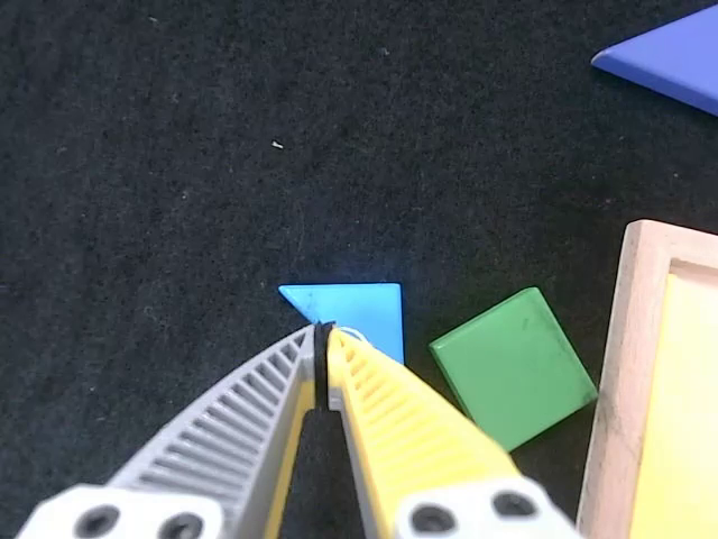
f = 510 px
1. Tell me how far it is between the small blue triangle seen at (357, 313) and the surface at (202, 81).
A) 69 cm
B) 34 cm
C) 17 cm
D) 8 cm
D
2. Is the small blue triangle seen at (357, 313) less than 10 cm out from the lens?
A) Yes
B) No
B
3. How far is the surface at (17, 502) from where the picture was taken?
A) 14 cm
B) 8 cm
A
4. Checking: how far is the surface at (107, 212) from my camera right now?
A) 15 cm
B) 26 cm
A
5. What distance is there between the surface at (443, 273) and the surface at (107, 212)?
A) 10 cm
B) 5 cm
C) 2 cm
A
6. how far away is the surface at (244, 282) from the camera in this shot
A) 15 cm
B) 3 cm
C) 5 cm
D) 8 cm
A
7. What's the length of the vector from the surface at (77, 144) to the surface at (103, 349)?
A) 17 cm
B) 6 cm
C) 10 cm
D) 4 cm
B
8. From this vantage point, how far off is the surface at (202, 81)?
A) 15 cm
B) 25 cm
A
